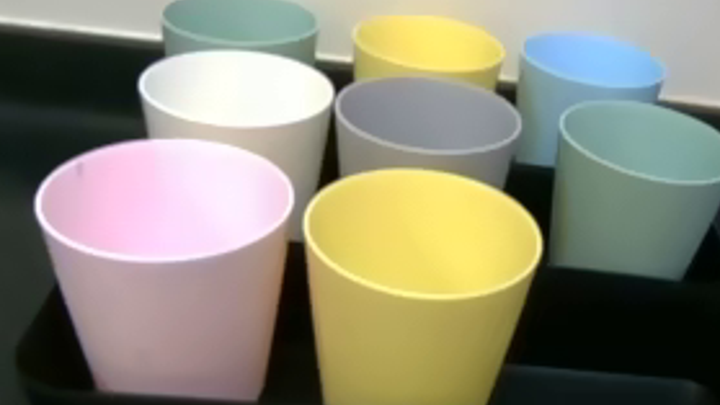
Query: If the camera pans right, does the pink cup leave the frame earlier or later than whatever is at the centre right now?
1: later
2: earlier
Result: 2
Query: With 12 o'clock as straight ahead, which is closer to the direction of the pink cup for a viewer at the camera looking where it looks: 9 o'clock or 3 o'clock?
1: 3 o'clock
2: 9 o'clock
Result: 2
